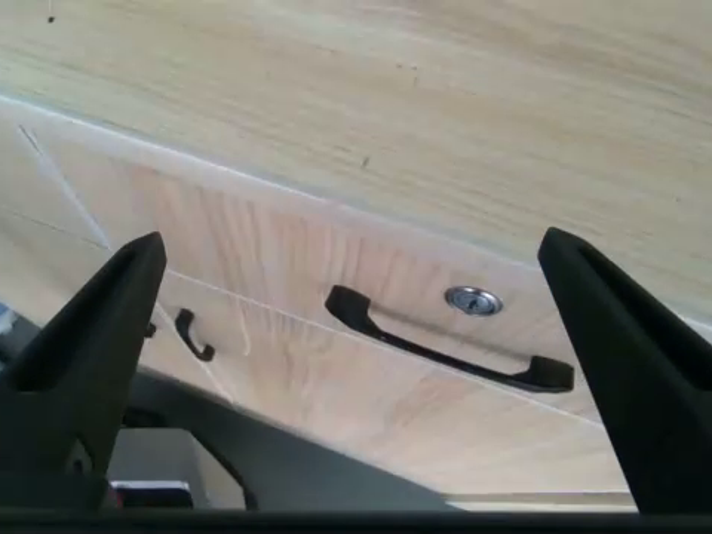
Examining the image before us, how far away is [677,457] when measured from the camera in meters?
0.08

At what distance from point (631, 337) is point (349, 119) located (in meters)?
0.15

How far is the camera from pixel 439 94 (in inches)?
8.79

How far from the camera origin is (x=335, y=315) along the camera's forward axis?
273 millimetres

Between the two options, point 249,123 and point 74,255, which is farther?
point 74,255

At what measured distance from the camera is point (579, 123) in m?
0.23

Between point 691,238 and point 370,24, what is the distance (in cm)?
17.4

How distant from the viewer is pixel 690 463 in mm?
76

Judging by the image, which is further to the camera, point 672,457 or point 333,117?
point 333,117

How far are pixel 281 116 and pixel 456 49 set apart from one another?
0.10 metres

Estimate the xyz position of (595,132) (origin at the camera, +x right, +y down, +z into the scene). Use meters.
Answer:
(0.112, -0.063, 0.234)

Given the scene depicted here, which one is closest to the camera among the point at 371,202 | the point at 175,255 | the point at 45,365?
the point at 45,365

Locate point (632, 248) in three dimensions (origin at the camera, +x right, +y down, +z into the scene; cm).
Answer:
(11.5, -0.8, 21.0)

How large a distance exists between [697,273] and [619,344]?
15.2 cm

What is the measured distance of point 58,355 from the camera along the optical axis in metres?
0.08

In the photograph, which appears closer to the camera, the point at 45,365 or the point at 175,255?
the point at 45,365

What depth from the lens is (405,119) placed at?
0.21m

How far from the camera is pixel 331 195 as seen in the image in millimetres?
189

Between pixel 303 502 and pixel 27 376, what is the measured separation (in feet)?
3.15

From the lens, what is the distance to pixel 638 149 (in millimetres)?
236

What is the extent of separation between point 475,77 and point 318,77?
76 mm

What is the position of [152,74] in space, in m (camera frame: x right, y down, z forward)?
(-0.085, -0.080, 0.196)

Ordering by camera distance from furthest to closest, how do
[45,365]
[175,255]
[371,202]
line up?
[175,255], [371,202], [45,365]
